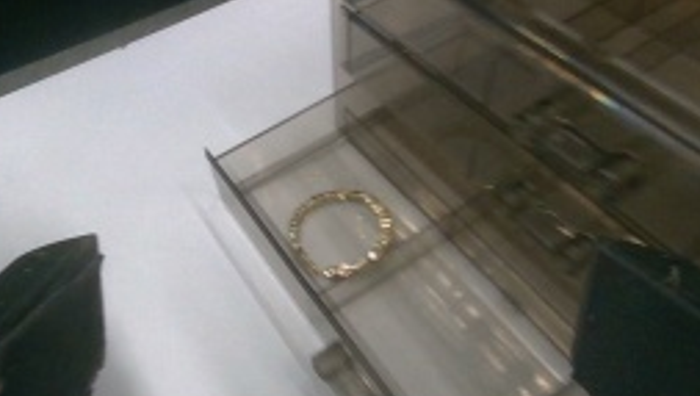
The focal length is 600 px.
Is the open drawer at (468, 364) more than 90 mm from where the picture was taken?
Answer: Yes.
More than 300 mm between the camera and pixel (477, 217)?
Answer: No.
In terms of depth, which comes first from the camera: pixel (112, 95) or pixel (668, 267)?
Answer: pixel (668, 267)
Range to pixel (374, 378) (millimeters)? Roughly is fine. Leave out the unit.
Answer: 182
